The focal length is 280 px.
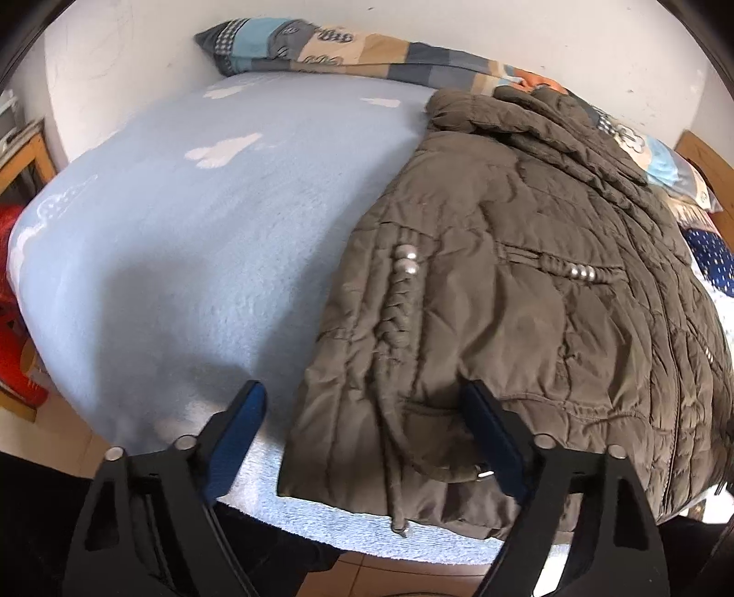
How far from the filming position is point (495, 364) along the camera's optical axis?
0.110 metres

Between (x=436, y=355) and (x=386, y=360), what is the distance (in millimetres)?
21

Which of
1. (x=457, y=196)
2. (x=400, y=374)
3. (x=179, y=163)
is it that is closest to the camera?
(x=400, y=374)

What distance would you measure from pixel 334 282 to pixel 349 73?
0.758 m

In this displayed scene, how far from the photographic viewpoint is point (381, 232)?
0.453 feet

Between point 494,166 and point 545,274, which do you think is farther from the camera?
point 494,166

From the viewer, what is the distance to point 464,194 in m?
0.169

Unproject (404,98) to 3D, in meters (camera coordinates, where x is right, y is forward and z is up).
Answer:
(0.077, 0.440, 0.406)

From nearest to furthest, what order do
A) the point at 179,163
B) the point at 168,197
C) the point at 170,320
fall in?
the point at 170,320, the point at 168,197, the point at 179,163

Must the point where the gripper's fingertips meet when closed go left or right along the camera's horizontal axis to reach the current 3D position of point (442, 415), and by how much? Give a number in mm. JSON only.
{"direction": "right", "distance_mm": 29}

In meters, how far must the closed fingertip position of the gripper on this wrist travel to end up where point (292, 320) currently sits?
0.050

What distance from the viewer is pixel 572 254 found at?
6.10 inches

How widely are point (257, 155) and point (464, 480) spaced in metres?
0.312

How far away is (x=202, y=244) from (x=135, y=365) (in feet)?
0.313

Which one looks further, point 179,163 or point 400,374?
point 179,163

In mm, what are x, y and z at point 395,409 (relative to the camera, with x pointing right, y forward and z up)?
(11, 94, -37)

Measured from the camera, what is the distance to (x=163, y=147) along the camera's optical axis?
0.903 ft

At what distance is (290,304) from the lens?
0.501ft

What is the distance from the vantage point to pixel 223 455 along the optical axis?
68 mm

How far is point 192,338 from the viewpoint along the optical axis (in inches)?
5.30

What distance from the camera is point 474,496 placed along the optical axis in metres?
0.083

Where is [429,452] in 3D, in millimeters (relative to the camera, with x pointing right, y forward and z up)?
(23, 89, -52)

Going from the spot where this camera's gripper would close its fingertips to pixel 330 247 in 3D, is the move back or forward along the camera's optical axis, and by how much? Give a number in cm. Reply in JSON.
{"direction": "forward", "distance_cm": 4.7}

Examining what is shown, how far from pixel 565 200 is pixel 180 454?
0.304 m

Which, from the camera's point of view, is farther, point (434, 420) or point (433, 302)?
point (433, 302)

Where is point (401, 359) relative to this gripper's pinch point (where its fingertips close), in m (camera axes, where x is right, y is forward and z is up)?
(0.014, -0.025, 0.014)

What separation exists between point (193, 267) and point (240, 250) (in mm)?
35
